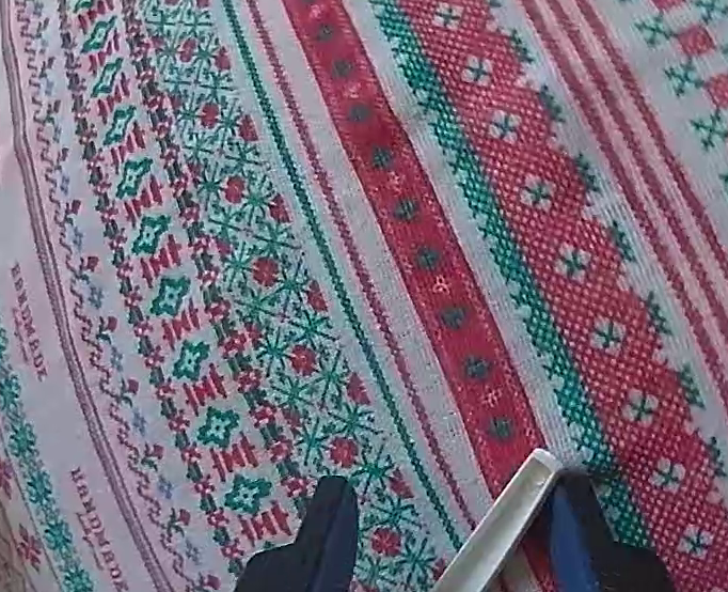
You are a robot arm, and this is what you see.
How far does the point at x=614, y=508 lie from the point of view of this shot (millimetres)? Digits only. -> 115
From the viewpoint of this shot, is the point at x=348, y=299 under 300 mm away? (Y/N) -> Y
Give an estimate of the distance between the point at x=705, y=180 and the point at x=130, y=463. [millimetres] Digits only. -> 162
